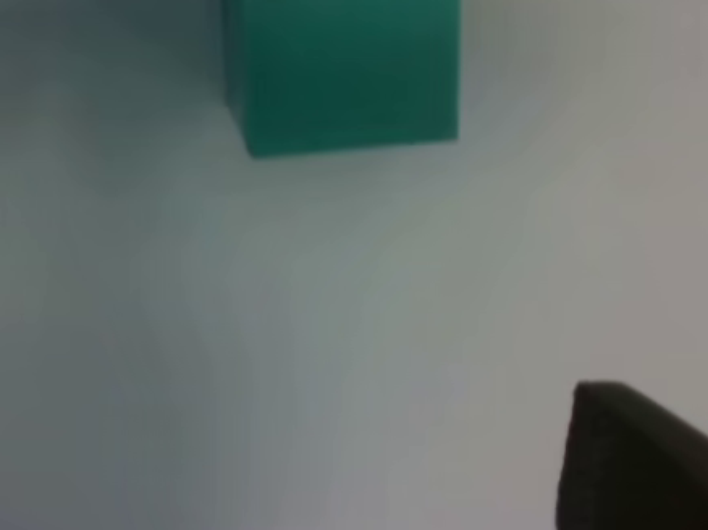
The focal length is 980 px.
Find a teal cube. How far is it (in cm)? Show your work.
Location: (340, 8)
Opposite edges: (225, 39), (457, 32)
Size in pixels = sqrt((457 - 225)^2 + (39 - 32)^2) = 232 px
Actual size: about 4.0 cm
Depth = focal length * actual size / size in pixels = 980 * 4.0 / 232 = 16.9 cm
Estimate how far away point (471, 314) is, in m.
0.198
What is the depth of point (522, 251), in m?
0.194
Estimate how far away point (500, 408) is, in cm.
20.4
